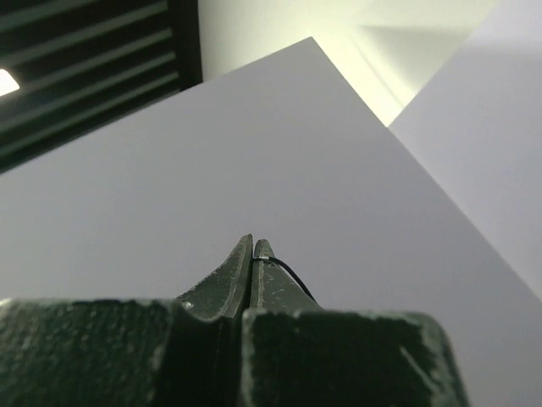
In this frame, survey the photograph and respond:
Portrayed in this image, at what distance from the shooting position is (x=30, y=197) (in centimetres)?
61.6

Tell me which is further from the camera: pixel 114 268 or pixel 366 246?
pixel 366 246

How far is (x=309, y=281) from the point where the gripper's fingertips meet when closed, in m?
0.542

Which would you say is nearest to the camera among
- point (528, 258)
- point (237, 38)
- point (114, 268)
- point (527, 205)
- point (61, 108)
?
point (114, 268)

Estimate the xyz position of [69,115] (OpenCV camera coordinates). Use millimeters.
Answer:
(-998, -446, 1632)

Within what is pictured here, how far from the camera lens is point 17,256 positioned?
0.579 metres

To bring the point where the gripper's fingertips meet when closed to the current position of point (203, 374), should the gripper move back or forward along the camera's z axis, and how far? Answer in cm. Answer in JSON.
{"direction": "back", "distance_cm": 9.6}

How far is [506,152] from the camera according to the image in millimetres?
643

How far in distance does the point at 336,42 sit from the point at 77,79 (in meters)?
1.195

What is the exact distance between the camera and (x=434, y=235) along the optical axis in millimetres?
757

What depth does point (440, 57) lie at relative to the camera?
0.753 metres

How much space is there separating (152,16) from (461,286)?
1569 millimetres

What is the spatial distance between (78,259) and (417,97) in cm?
78.3

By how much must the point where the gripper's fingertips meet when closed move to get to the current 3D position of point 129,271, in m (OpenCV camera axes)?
(-0.253, 0.104, 0.458)

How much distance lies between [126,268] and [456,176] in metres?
0.740

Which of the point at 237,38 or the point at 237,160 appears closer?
the point at 237,160

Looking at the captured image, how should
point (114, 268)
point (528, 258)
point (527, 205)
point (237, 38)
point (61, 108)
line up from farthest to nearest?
point (61, 108) > point (237, 38) > point (528, 258) > point (527, 205) > point (114, 268)

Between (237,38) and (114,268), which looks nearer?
(114,268)

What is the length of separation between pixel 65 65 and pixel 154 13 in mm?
446

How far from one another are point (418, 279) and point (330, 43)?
0.731 m

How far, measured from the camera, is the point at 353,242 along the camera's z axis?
71.3cm

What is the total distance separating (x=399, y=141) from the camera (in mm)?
821

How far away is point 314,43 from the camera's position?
2.870 feet

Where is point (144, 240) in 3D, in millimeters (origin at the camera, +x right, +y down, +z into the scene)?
(-239, 66, 630)

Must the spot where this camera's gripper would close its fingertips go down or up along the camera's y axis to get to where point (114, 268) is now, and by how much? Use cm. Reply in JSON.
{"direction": "down", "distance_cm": 9.7}

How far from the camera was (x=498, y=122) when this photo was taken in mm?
628

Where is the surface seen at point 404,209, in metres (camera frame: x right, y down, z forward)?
(0.311, 0.008, 0.765)
